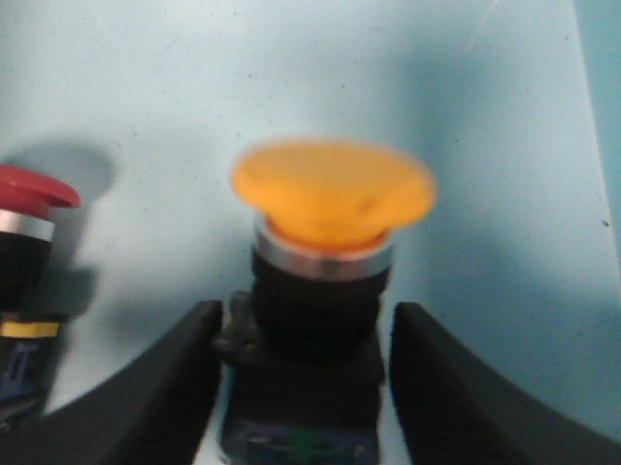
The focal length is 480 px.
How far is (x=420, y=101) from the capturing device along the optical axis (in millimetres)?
182

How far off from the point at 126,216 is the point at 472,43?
0.476ft

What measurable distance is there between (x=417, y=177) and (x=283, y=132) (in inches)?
2.59

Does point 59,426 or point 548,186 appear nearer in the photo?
point 59,426

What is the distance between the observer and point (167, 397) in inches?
3.45

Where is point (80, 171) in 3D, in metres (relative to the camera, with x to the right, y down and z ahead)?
(-0.081, -0.018, 0.171)

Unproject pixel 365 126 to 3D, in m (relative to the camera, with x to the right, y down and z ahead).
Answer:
(0.022, -0.036, 0.179)

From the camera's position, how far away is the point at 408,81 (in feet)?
0.603

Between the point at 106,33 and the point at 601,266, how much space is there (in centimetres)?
19.8

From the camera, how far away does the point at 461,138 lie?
6.97 inches

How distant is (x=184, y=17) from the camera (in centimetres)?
18.9

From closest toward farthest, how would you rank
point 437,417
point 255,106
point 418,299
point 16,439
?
point 16,439 < point 437,417 < point 418,299 < point 255,106

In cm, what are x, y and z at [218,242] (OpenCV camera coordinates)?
(-3.1, 0.7, 16.7)

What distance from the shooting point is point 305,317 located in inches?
4.03

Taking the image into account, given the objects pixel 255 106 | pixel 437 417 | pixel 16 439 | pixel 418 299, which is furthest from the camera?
pixel 255 106

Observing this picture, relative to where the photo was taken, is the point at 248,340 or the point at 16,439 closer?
the point at 16,439

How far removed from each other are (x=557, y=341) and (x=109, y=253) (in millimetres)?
151

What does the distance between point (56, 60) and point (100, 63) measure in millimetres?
16

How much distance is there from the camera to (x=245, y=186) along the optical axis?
0.119 metres

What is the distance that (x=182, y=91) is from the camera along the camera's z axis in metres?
0.181

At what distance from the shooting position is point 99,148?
6.85 inches

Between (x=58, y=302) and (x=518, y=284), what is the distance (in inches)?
6.00

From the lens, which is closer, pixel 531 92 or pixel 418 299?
pixel 418 299
